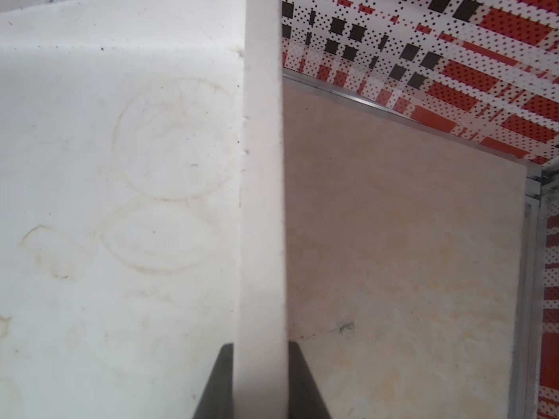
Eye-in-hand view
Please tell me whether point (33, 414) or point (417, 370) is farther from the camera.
point (417, 370)
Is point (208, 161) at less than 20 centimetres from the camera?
yep
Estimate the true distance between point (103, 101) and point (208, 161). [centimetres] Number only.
6.9
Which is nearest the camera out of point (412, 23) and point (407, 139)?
point (412, 23)
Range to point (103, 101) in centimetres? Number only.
13.7
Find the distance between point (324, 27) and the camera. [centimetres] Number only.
41.6
